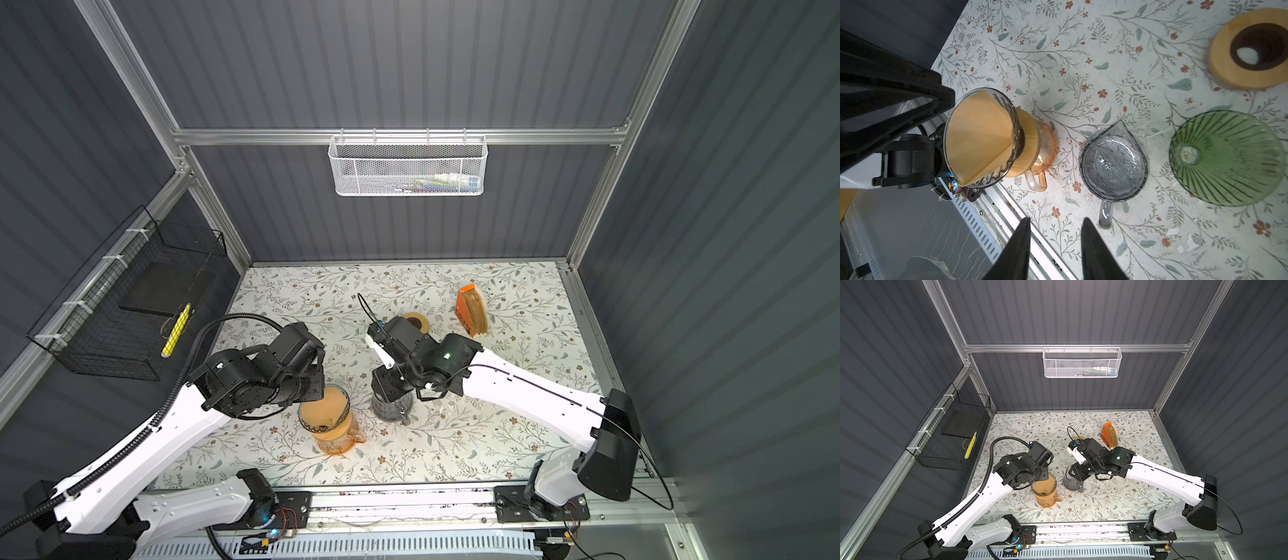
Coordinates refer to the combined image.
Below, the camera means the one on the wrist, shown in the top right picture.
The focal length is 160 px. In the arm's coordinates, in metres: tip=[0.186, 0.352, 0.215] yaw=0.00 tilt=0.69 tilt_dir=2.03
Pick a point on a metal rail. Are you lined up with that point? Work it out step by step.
Metal rail: at (1009, 206)
Going straight down, the gripper lands at: (1093, 181)
Offset right in the picture ≈ -0.178 m
Offset up in the picture ≈ -0.056 m
Picture right, in the arm's axes = (cos(yaw), sin(yaw)) = (cos(0.00), sin(0.00)) = (1.000, 0.000)
Picture up, in the arm's axes = (-sin(yaw), cos(yaw)) = (0.000, 1.000)
Move = offset right × picture right + offset up × picture up = -0.178 × (1.000, 0.000) + (-0.056) × (0.000, 1.000) = (-0.178, -0.056) m
Target = tip + move = (0.186, 0.352) + (-0.178, -0.056) = (0.008, 0.296) m
Distance to move = √((-0.178)² + (-0.056)²) = 0.187 m
Lined up (within 0.02 m)? 0.187 ≥ 0.02, so no
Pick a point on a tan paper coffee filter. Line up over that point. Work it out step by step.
Tan paper coffee filter: at (978, 135)
Going straight down, the gripper lands at: (1093, 181)
Offset right in the picture ≈ -0.139 m
Offset up in the picture ≈ 0.068 m
Picture right, in the arm's axes = (cos(yaw), sin(yaw)) = (cos(0.00), sin(0.00)) = (1.000, 0.000)
Picture up, in the arm's axes = (-sin(yaw), cos(yaw)) = (0.000, 1.000)
Move = offset right × picture right + offset up × picture up = -0.139 × (1.000, 0.000) + 0.068 × (0.000, 1.000) = (-0.139, 0.068) m
Target = tip + move = (0.186, 0.352) + (-0.139, 0.068) = (0.047, 0.420) m
Distance to move = √((-0.139)² + 0.068²) = 0.155 m
Lined up before the move (within 0.02 m)? 0.155 ≥ 0.02, so no
